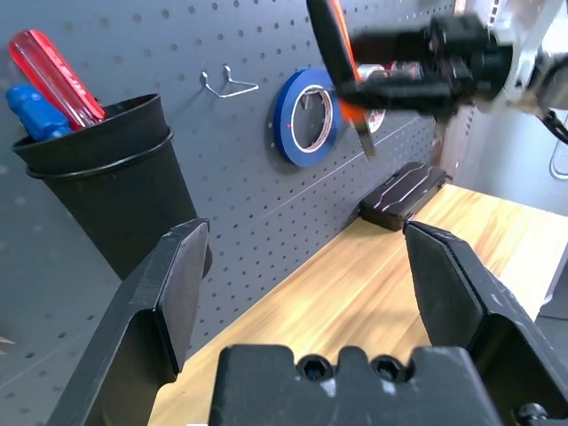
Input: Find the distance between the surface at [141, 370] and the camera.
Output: 3.1 in
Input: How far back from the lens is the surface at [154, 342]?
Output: 3.4 in
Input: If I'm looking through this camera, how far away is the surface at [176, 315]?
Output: 3.7 in
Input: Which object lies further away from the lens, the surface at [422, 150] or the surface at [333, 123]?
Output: The surface at [422, 150]
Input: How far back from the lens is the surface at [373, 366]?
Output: 2.4 in
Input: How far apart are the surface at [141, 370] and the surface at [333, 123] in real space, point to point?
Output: 16.3 in
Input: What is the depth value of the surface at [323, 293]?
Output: 19.0 in
